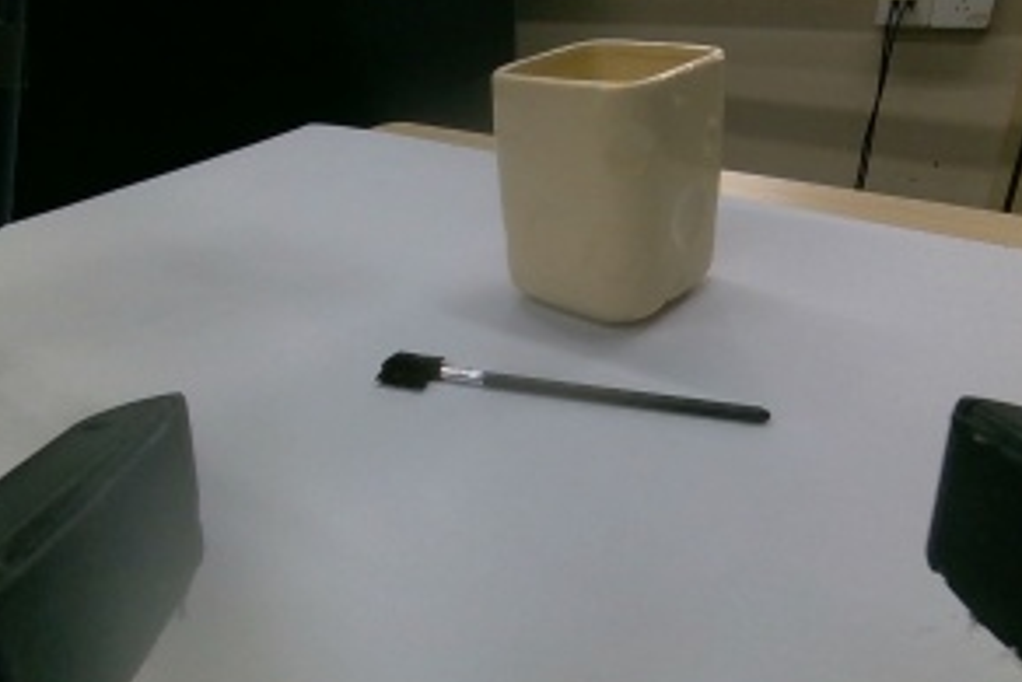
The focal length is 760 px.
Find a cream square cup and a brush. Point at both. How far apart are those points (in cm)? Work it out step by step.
Cream square cup: at (610, 106), depth: about 29.2 cm
Brush: at (407, 372), depth: about 33.3 cm
Difference in the image plane: about 13.2 cm
Depth difference = 33.3 - 29.2 = 4.1 cm
Straight-line distance = sqrt(difference in the image plane^2 + depth difference^2) = sqrt(13.2^2 + 4.1^2) = 13.8 cm
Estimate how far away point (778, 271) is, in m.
0.385
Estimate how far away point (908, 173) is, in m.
1.394
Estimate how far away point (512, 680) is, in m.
0.203
